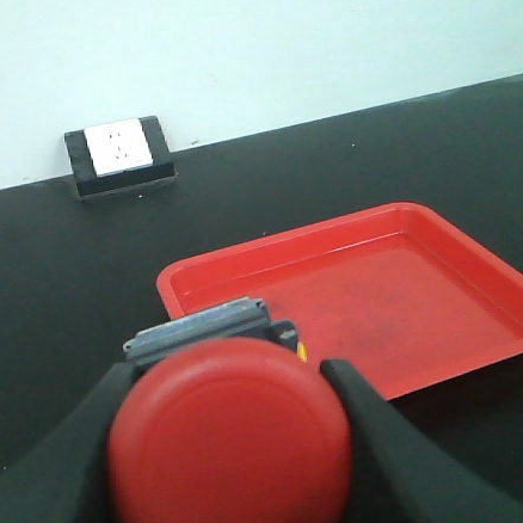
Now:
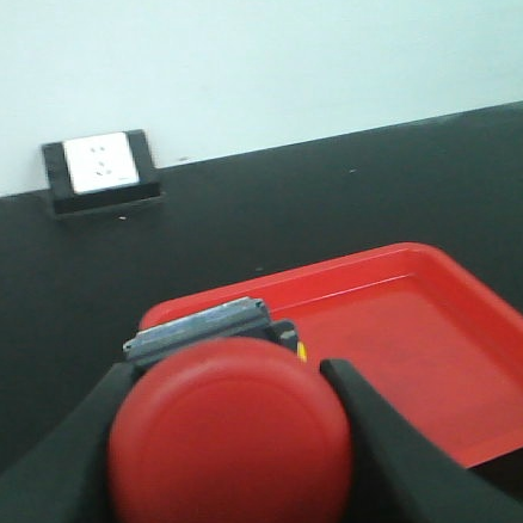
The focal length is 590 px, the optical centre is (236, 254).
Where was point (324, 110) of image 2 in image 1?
[326, 91]
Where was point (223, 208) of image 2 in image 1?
[232, 183]
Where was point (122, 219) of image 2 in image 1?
[140, 197]
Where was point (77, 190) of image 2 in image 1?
[97, 173]
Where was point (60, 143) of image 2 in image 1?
[81, 131]
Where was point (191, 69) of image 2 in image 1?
[198, 58]
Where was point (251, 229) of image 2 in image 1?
[257, 200]
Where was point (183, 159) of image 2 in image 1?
[195, 142]
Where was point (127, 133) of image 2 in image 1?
[141, 119]
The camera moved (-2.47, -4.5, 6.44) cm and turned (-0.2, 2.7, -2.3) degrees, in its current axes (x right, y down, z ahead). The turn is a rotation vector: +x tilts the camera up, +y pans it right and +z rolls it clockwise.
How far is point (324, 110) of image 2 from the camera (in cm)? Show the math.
Same point in image 1: (326, 91)
Lens distortion: small
With the camera's turn undone = (326, 91) rotated by (0.2, -2.7, 2.3) degrees = (304, 93)
Disparity in x = 304 - 324 = -20 px
Pixels from centre = 304 - 236 = 68 px
Depth = (focal length * move right - pixels from centre * move ahead) / disparity = (590 * (-2.47) - 68 * 6.44) / (-20) = (-1457.3 - 437.92) / (-20) = -1895.22 / (-20) = 94.8 cm
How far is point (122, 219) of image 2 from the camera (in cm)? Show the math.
Same point in image 1: (140, 197)
Lens distortion: small
With the camera's turn undone = (140, 197) rotated by (0.2, -2.7, 2.3) degrees = (114, 190)
Disparity in y = 190 - 219 = -29 px
Pixels from centre = 190 - 254 = -64 px
Depth = (focal length * move down - pixels from centre * move ahead) / disparity = (590 * (-4.5) - (-64) * 6.44) / (-29) = (-2655 - (-412.16)) / (-29) = -2242.84 / (-29) = 77.3 cm
